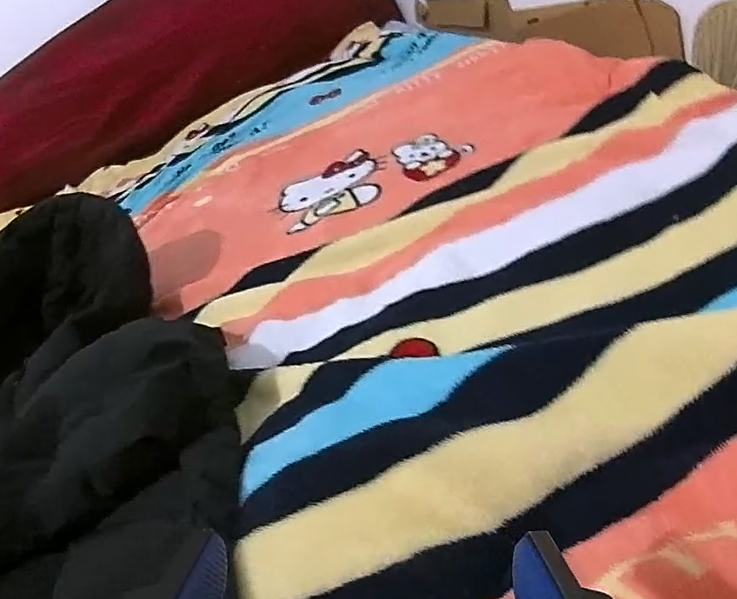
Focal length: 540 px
What's the range from the camera to pixel column 521, row 206 in cm? Tell me briefly. Roughly 41.5 cm from the viewpoint.
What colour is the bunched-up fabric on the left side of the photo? Black or very dark grey
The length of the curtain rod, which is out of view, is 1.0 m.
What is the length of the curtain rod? 1.0 m
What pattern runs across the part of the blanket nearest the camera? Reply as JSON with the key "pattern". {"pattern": "stripes"}
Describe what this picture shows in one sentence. A bed is covered with a colourful striped blanket with cartoon cats on it, with a dark piece of fabric lying on the left and the tips of a gripper at the bottom edge.
Depth reading at the dark red padded headboard at pixel column 176, row 52 in cm? Tell me briefly. Around 140.1 cm.
